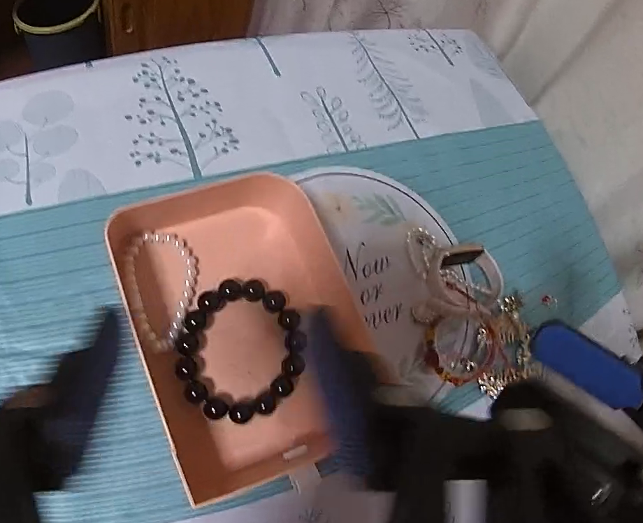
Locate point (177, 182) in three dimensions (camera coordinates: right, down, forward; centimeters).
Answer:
(-10.5, -5.8, 29.9)

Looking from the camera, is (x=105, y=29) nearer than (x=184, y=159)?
No

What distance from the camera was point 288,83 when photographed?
0.365 m

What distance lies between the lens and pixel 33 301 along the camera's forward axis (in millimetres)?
236

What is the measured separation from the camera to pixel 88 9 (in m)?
0.852

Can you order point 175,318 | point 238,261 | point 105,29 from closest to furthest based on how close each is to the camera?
1. point 175,318
2. point 238,261
3. point 105,29

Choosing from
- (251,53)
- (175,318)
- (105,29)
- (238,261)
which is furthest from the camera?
(105,29)

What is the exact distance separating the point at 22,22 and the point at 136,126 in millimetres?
897

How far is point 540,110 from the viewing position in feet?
1.569

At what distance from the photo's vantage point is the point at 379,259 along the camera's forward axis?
0.332 metres

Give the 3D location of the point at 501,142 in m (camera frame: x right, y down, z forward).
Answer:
(0.204, -0.120, 0.433)

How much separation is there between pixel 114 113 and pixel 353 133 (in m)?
0.206

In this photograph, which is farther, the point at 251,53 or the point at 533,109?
the point at 533,109

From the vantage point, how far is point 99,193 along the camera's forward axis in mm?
275

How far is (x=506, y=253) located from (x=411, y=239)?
10.8 centimetres

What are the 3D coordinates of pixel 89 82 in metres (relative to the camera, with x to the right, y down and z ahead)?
(-0.192, -0.150, 0.300)

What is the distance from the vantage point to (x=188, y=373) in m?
0.249

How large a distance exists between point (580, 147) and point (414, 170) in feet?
0.831

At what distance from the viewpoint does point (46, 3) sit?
80.7 centimetres

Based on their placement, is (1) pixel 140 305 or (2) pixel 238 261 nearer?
(1) pixel 140 305

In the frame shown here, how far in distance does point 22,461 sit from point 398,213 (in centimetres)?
32.5

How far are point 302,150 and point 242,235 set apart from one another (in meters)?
0.094

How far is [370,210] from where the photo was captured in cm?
34.4
